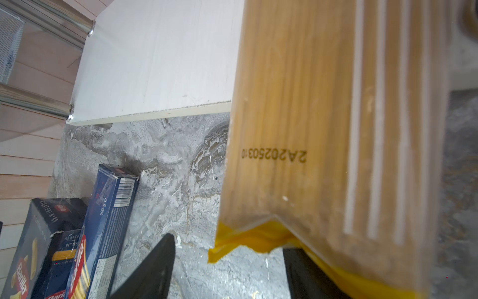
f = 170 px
Distance from the end of the fingers to the spaghetti box at (103, 231), please. -> 22.7 centimetres
